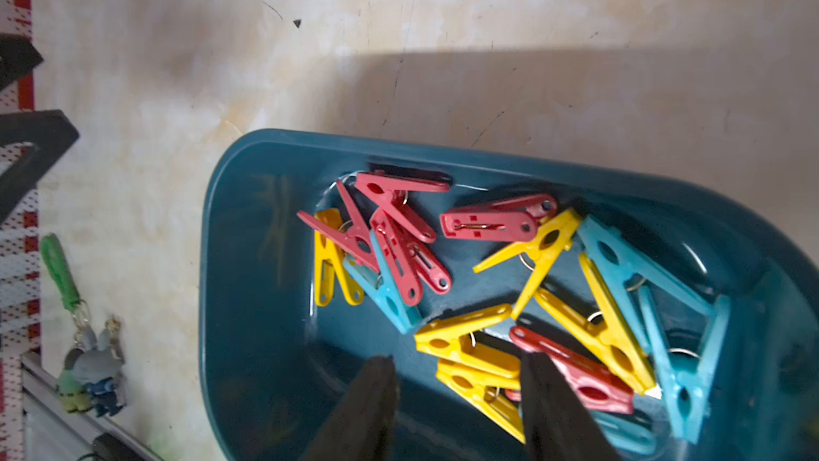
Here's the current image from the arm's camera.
Before grasping the red clothespin located at (508, 219), what lateral and vertical alignment move is needed? (Unit: millimetres)
25 mm right / 0 mm up
the yellow A-shaped plastic clothespin located at (473, 383) less than 60 mm from the end effector fingertips
no
How far forward along the tool axis does the red clothespin located at (508, 219) sit relative to the gripper's fingertips? (Unit: millimetres)
76 mm
